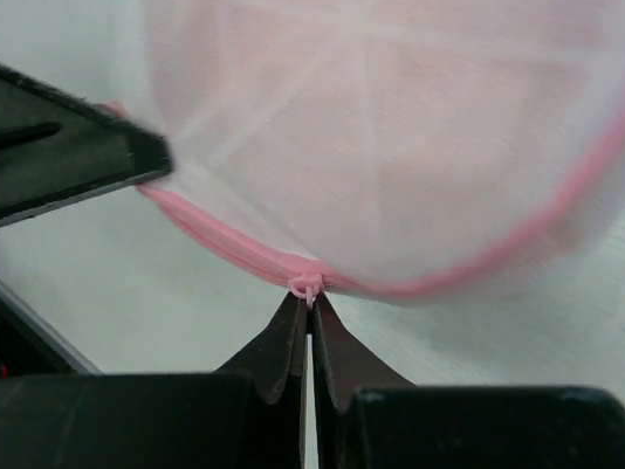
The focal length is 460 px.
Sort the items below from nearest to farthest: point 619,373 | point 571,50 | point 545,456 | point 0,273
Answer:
point 545,456 → point 571,50 → point 619,373 → point 0,273

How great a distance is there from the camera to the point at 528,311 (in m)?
0.220

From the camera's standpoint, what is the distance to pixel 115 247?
0.344m

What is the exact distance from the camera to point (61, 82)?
378 millimetres

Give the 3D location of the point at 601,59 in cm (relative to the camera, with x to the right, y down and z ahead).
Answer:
(8.9, -5.4, 14.0)

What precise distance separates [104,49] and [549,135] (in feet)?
1.109

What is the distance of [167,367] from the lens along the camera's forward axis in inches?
12.49

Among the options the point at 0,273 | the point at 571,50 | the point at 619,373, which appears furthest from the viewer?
the point at 0,273

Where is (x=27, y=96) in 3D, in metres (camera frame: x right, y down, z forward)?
(-0.088, -0.043, 0.140)

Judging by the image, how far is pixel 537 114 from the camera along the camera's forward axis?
0.142 m

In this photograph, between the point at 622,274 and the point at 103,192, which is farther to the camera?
the point at 622,274

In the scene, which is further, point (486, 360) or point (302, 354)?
point (486, 360)

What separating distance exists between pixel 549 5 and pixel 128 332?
0.319m

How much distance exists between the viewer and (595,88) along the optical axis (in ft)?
0.464

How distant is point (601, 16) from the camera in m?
0.138

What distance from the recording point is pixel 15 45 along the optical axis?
40.9cm

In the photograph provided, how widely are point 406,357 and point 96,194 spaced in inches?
6.76

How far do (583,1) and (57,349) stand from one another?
15.59 inches

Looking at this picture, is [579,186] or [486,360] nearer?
[579,186]

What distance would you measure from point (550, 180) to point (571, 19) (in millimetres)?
49

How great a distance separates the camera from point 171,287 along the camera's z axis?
318 millimetres

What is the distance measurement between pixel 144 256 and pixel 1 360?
6.56 inches

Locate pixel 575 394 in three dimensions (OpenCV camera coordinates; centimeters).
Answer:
(1.9, 1.2, 3.3)
